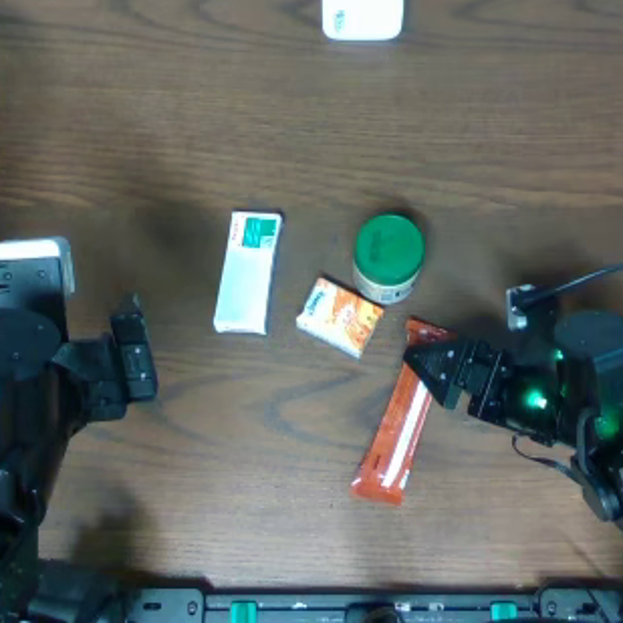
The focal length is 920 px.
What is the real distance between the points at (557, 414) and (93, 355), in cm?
39.3
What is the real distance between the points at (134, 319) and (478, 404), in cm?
33.0
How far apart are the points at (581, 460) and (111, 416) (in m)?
0.362
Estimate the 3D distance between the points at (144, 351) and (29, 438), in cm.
13.2
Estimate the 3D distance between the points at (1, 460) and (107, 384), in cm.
13.2
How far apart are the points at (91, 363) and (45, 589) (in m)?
0.214
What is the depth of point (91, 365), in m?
0.593
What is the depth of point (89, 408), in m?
0.611
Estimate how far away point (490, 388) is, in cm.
79.3
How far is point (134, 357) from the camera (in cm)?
61.5
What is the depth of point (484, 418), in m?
0.794
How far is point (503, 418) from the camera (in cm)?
81.3
